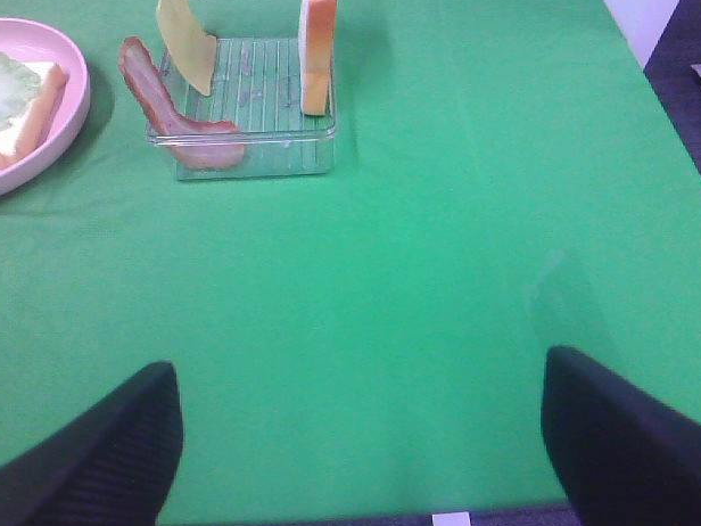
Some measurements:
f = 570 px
### I want to know how far the cheese slice near x=184, y=44 is from the point at x=38, y=103.
About 12.4 cm

### How far into the scene is the point at x=698, y=59, counting from the camera?
About 170.1 cm

### Point to the upright bread slice, then give the depth in centimeters.
x=316, y=51, 41.3 cm

### Identify the one closer to the camera: the point at x=699, y=355 or the point at x=64, y=31.
The point at x=699, y=355

